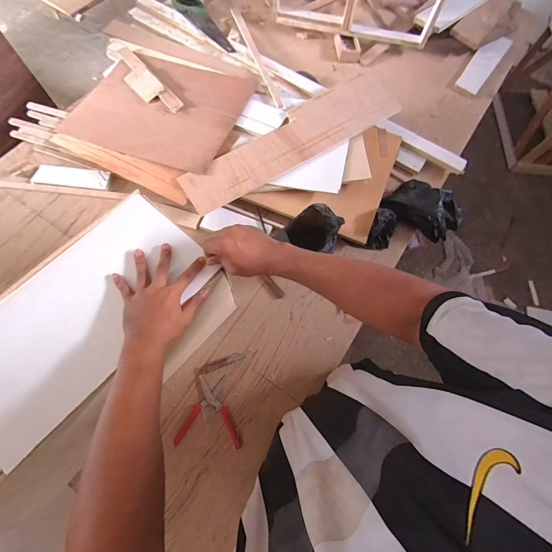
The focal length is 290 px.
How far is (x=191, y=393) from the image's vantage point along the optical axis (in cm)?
71.6

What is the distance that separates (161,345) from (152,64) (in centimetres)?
108.6

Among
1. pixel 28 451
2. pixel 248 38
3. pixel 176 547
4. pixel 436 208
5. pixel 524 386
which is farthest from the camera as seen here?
pixel 248 38

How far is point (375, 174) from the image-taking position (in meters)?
0.869

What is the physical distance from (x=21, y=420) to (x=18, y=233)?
65.5 cm

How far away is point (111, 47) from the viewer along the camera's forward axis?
1.092 meters

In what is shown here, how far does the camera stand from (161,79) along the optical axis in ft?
3.195

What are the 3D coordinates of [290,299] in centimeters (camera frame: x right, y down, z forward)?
(4.2, 6.6, 81.2)

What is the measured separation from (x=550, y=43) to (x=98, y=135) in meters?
2.514

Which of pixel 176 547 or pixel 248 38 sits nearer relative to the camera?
pixel 176 547

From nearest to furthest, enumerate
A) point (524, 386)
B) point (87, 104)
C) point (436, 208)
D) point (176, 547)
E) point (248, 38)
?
1. point (524, 386)
2. point (176, 547)
3. point (436, 208)
4. point (87, 104)
5. point (248, 38)

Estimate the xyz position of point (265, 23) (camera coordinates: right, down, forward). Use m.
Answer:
(-0.044, -1.052, 1.203)

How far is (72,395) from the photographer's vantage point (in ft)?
1.421

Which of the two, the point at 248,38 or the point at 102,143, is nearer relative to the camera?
the point at 102,143

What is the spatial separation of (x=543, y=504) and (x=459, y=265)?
1.745m

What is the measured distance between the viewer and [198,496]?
643mm

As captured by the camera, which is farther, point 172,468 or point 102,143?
point 102,143

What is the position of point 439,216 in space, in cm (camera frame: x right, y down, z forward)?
(47.0, -17.2, 82.8)

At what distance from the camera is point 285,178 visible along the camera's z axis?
2.813 feet

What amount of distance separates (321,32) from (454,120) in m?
0.628

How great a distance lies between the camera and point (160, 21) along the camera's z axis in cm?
114.0

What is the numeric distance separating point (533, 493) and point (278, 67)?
1.291m

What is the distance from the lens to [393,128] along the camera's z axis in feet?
3.228
